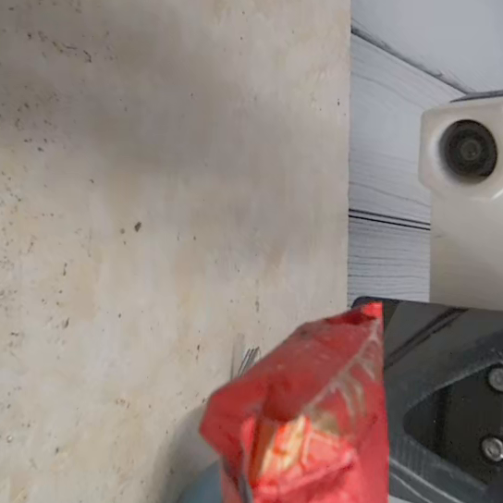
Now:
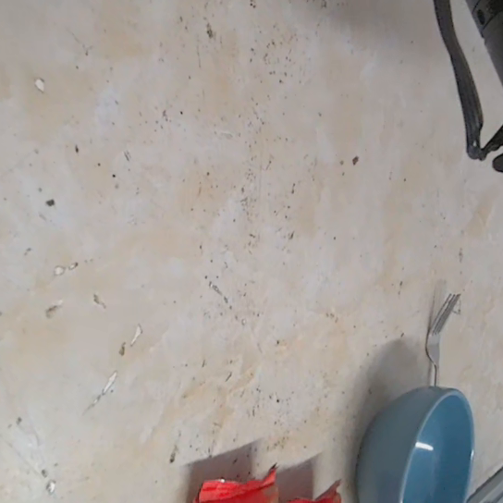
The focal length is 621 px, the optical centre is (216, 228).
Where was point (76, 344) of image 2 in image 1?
out of view
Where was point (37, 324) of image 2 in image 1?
out of view
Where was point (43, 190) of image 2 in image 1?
out of view
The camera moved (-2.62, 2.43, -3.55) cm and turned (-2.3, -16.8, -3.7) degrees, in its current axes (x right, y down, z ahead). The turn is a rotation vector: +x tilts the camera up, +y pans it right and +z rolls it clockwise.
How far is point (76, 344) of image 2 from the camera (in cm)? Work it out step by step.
In image 1: out of view, so can't triangulate
Estimated depth ≈ 24.3 cm
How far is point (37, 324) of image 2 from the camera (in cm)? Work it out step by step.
In image 1: out of view, so can't triangulate
Estimated depth ≈ 22.9 cm
